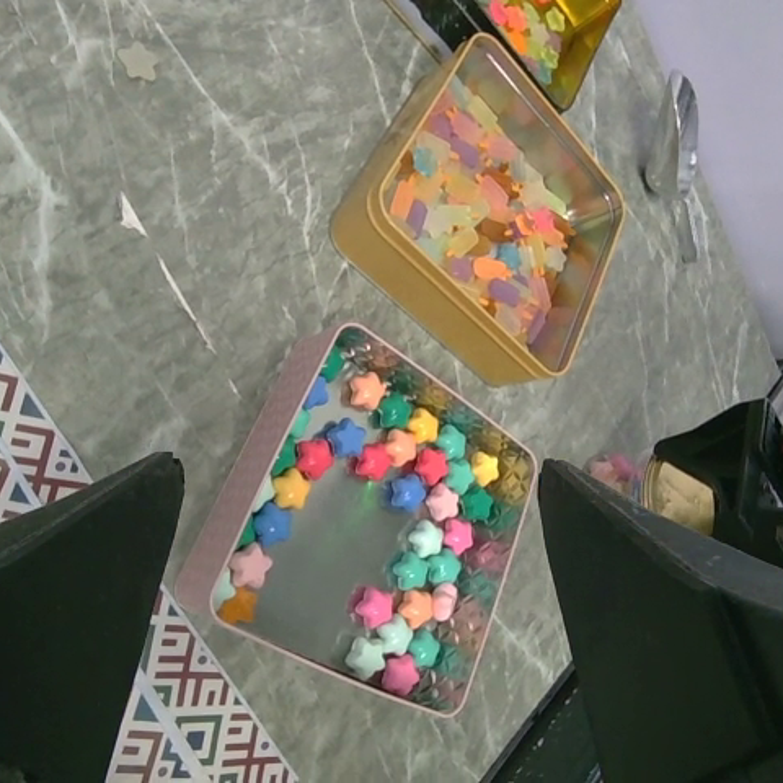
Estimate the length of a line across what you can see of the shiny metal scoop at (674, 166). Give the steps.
True size ≈ 5.1 cm
Opposite edges: (645, 166), (695, 166)
Size in pixels = 695 − 645 = 50 px
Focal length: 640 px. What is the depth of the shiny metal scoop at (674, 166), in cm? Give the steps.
Depth = focal length × true size / size in pixels = 640 × 5.1 / 50 = 65.3 cm
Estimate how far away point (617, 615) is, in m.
0.101
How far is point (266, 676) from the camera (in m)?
0.351
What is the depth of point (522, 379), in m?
0.451
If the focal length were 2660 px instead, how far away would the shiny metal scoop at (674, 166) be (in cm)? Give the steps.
Depth = focal length × true size / size in pixels = 2660 × 5.1 / 50 = 271.3 cm
